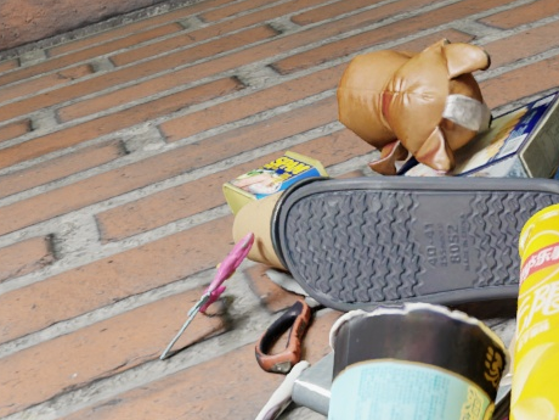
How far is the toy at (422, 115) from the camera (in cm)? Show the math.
Edge pixels: (338, 109), (489, 109)
Actual size parallel to the image plane ~ 14.4 cm
Apparent size = 489 - 338 = 151 px
Focal length ~ 1120 px
Depth = focal length * actual size / apparent size = 1120 * 14.4 / 151 = 106.8 cm
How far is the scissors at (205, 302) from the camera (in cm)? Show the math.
Edge pixels: (250, 232), (167, 357)
Actual size parallel to the image plane ~ 13.0 cm
Apparent size = sqrt((250 - 167)**2 + (357 - 232)**2) = 150 px
Depth = focal length * actual size / apparent size = 1120 * 13.0 / 150 = 97.1 cm
